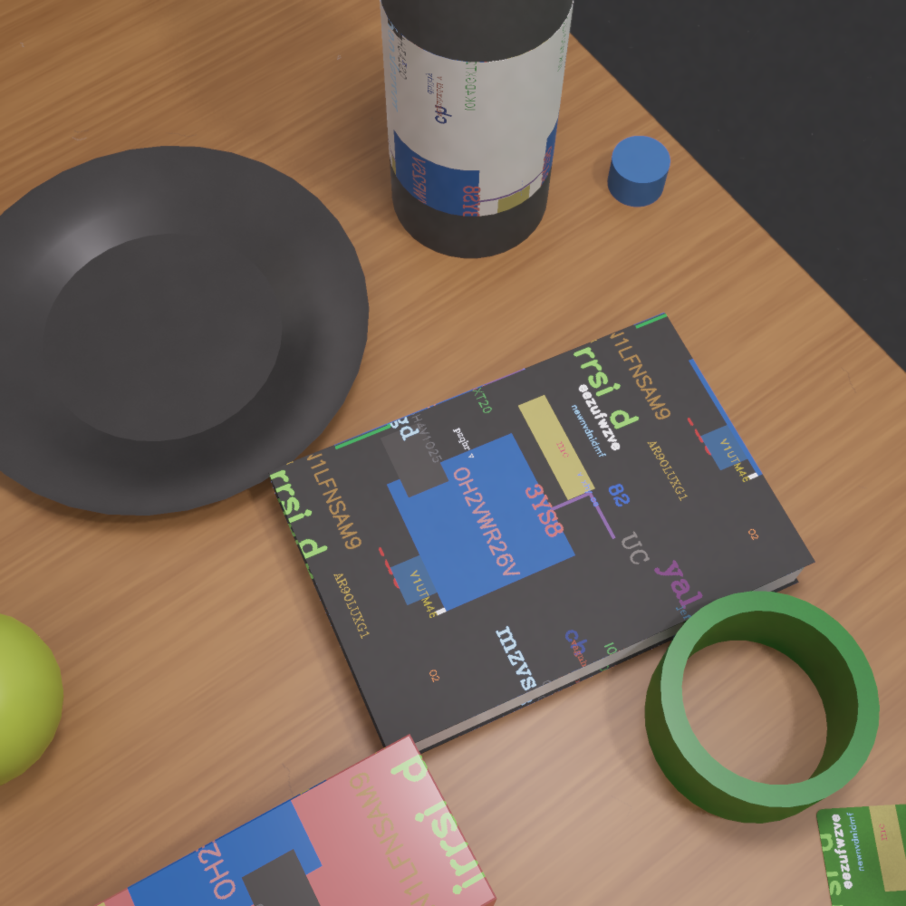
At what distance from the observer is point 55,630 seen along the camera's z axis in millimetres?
599

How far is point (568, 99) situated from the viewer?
0.73 m

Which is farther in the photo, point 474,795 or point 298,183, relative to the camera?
point 298,183

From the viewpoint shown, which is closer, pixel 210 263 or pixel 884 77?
pixel 210 263

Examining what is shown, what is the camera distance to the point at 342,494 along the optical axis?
59.6 cm

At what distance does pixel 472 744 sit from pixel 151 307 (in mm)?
287

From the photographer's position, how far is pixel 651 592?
57.7cm

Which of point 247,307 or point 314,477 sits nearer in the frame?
point 314,477

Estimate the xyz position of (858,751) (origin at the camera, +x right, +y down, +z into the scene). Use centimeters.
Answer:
(17.2, 12.7, 53.0)

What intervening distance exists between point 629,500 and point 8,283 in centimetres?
34.6

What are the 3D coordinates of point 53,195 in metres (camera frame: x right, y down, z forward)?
(-0.218, -0.140, 0.680)

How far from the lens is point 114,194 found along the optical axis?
2.253 feet

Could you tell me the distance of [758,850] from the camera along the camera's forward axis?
1.836 ft

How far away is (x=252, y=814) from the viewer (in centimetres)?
56.4

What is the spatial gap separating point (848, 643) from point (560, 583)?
0.425 ft

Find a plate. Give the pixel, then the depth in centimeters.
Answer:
[170, 329], 66.3 centimeters

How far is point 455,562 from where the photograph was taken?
58.2 centimetres

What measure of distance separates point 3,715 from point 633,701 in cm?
28.0
